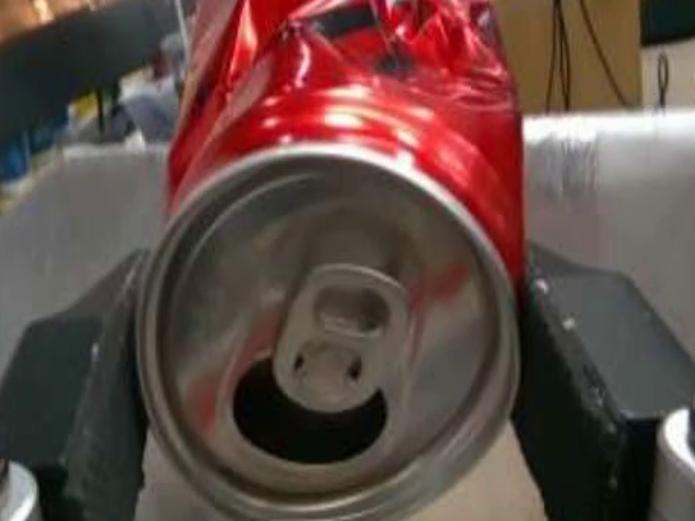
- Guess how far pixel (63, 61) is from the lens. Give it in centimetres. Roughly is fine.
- Around 134 cm
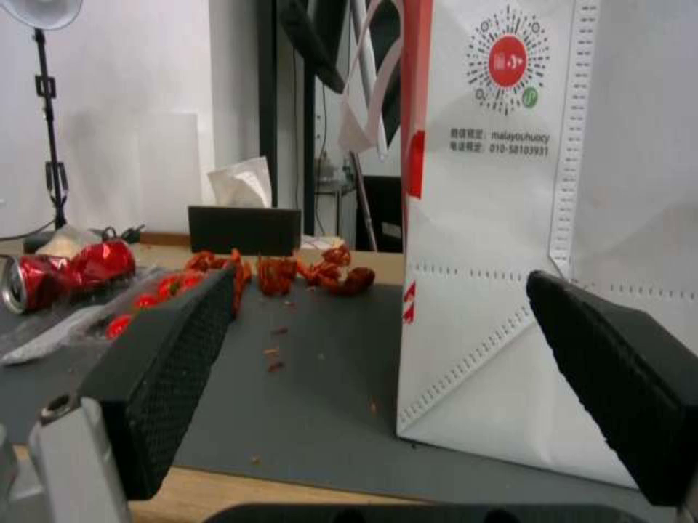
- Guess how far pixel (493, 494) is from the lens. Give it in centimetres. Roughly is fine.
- Around 22 cm
